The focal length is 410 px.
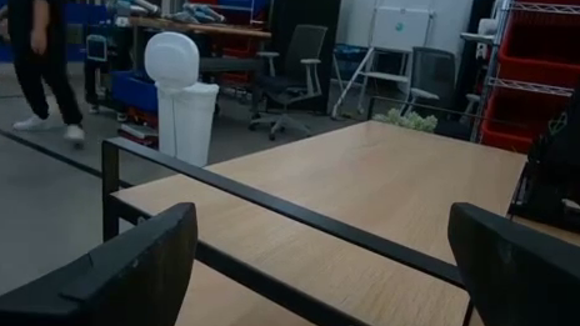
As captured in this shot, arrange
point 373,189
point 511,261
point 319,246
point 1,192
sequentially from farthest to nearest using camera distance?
1. point 1,192
2. point 373,189
3. point 319,246
4. point 511,261

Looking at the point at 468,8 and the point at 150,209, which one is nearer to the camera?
the point at 150,209

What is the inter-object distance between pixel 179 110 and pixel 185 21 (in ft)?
3.364

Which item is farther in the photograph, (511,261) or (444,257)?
(444,257)

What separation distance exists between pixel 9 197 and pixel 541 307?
2556 mm

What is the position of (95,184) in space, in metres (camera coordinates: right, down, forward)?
(-1.160, 0.126, 2.410)

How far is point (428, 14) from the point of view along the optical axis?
14.095 feet

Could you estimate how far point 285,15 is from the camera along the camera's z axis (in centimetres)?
382.3

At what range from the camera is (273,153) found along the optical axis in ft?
1.212

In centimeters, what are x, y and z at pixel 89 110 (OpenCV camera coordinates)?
(-194.9, -51.1, 390.5)

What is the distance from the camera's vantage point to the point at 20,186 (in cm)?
226.1

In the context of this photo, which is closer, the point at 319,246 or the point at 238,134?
the point at 319,246

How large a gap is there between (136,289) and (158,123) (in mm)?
3269

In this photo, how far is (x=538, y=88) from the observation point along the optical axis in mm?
1566

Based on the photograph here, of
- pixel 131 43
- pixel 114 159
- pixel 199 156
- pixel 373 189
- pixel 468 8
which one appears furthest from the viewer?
pixel 468 8

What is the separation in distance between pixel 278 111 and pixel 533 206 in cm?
314.0

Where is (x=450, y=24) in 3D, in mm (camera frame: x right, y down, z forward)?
(1705, -1475, 4239)

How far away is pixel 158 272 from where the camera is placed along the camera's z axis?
0.082 meters

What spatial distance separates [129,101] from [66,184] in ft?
3.556

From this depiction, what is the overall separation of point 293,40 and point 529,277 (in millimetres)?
3598

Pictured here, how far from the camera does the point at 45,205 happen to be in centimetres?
208.8

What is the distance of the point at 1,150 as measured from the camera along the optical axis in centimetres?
274.0

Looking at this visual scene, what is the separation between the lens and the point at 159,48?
2.616 metres
